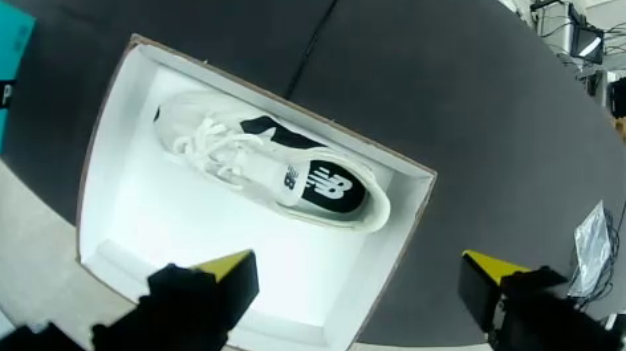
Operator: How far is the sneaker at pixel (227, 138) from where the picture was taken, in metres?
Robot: 0.259 m
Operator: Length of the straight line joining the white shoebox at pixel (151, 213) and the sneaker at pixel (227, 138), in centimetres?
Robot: 19.0 cm
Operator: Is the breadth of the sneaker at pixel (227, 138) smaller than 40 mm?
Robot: no
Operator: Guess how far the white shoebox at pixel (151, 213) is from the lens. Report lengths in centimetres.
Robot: 30.8 cm
